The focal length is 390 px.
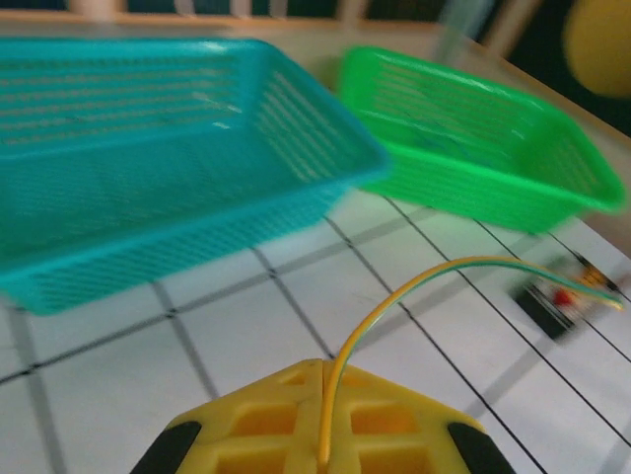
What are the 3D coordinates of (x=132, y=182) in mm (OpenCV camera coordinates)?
(-190, -60, 407)

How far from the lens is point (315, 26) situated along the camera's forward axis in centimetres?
56.1

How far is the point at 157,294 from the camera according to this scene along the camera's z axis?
0.331 metres

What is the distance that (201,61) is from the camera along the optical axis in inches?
17.45

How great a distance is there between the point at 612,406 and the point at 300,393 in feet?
1.444

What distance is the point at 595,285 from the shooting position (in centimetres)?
45.8

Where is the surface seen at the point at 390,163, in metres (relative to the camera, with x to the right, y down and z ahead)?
(0.072, -0.071, 0.366)

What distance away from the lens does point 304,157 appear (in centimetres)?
45.0

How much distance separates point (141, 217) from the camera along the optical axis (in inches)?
14.94

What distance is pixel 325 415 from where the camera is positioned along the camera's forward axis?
66 mm

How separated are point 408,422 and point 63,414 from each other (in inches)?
10.85

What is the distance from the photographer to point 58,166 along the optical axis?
39.4 cm

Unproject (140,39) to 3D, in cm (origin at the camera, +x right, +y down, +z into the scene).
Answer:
(-17.8, -20.4, 39.6)

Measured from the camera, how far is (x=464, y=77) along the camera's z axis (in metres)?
0.596

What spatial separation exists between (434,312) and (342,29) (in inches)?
17.65

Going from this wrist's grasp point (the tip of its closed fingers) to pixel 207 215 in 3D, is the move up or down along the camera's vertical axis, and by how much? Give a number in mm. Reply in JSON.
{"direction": "up", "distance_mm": 50}

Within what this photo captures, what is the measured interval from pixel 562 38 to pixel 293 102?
473mm

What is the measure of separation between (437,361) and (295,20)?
1.553ft

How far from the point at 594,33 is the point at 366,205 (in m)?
0.452

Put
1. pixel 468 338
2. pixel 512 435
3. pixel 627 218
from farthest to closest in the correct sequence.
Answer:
1. pixel 627 218
2. pixel 468 338
3. pixel 512 435

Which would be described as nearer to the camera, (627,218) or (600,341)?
(600,341)

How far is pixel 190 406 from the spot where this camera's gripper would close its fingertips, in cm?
22.4

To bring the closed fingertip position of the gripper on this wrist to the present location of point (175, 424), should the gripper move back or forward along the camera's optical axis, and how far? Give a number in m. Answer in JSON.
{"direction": "back", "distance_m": 0.030}

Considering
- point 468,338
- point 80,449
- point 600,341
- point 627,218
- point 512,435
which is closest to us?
point 80,449

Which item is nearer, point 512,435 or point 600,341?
point 512,435

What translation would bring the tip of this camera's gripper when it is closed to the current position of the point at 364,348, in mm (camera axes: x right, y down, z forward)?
(44, 63, 255)
